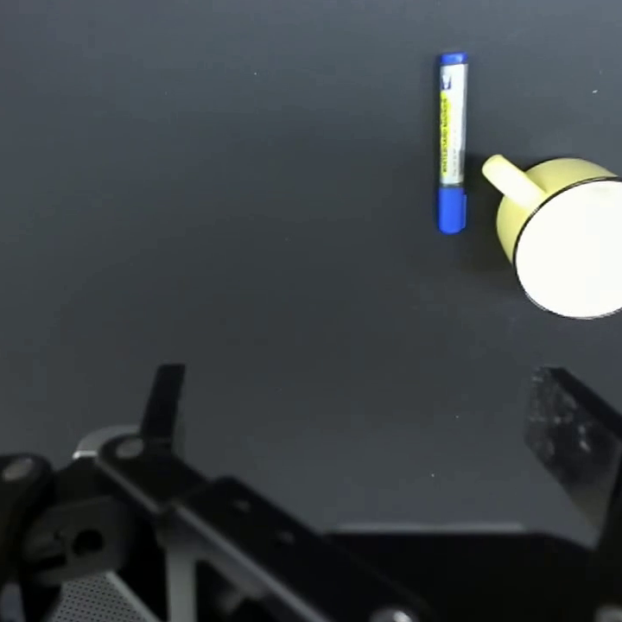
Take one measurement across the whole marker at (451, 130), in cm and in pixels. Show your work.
Real size ~ 12.9 cm
Opposite edges: (451, 234), (452, 53)
Size in pixels = sqrt((452 - 451)**2 + (234 - 53)**2) = 181 px
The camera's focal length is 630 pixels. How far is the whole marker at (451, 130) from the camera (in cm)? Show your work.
Depth = focal length * real size / size in pixels = 630 * 12.9 / 181 = 44.9 cm
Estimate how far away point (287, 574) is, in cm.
7.8
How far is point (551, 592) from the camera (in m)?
0.084
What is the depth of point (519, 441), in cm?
57.0
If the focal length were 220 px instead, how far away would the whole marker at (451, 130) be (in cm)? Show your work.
Depth = focal length * real size / size in pixels = 220 * 12.9 / 181 = 15.7 cm
